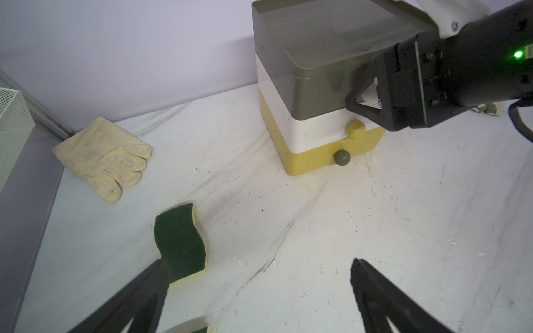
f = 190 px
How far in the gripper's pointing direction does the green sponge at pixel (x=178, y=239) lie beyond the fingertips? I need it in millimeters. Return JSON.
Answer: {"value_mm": 159}
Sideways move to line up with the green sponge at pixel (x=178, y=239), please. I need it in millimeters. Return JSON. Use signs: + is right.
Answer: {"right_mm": -137}
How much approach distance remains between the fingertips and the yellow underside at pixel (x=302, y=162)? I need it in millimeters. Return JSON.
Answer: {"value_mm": 242}
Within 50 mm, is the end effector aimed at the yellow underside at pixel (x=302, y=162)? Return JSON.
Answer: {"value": false}
